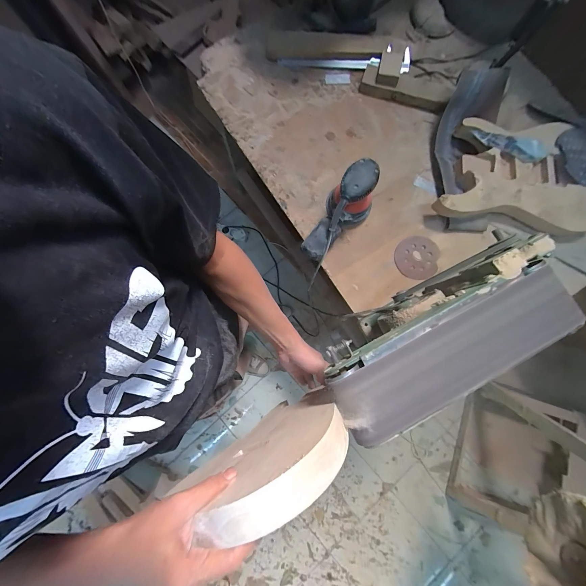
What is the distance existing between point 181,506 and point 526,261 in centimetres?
58.6

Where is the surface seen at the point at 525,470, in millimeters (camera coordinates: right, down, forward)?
(1081, 823, 1202)

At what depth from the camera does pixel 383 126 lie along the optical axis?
2.391ft

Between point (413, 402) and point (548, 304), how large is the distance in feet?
0.85

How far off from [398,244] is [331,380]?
0.46 meters

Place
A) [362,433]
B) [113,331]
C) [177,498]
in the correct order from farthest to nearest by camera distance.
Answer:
1. [362,433]
2. [177,498]
3. [113,331]

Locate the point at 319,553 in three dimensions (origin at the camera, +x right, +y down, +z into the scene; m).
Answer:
(0.120, 1.179, 1.172)

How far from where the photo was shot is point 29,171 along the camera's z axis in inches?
5.56

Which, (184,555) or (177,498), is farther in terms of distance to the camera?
(177,498)

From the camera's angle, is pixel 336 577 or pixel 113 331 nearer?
pixel 113 331

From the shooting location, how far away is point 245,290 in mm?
427

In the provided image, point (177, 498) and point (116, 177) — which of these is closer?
point (116, 177)

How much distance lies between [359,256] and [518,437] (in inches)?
52.38

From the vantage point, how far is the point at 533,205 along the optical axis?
0.65 meters

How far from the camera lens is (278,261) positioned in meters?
1.40

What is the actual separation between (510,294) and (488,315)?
0.05 meters

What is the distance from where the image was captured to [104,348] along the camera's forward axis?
191mm

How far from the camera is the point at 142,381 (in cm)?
26.9

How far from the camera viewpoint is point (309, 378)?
0.58m

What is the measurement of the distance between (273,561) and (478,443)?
1111mm

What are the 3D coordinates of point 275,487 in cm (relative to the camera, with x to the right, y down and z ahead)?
(-1.7, 18.6, 24.8)

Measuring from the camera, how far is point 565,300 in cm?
39.9

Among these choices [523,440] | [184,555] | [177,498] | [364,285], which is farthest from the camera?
[523,440]
